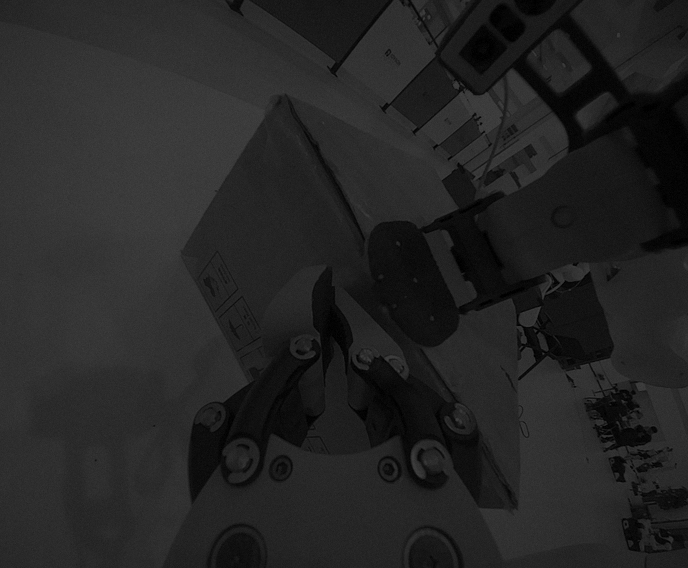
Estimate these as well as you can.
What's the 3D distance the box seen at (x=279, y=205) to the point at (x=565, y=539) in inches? 178.9
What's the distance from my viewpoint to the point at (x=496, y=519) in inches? 72.7
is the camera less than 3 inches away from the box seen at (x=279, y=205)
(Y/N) N
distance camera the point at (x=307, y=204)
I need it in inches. 5.3
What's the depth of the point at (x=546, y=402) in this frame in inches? 146.5
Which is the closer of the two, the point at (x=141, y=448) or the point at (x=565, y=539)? point at (x=141, y=448)
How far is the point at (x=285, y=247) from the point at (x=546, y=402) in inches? 201.6
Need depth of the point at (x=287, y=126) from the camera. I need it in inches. 5.2
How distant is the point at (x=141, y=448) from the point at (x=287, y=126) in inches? 8.2
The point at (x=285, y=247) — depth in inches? 6.0
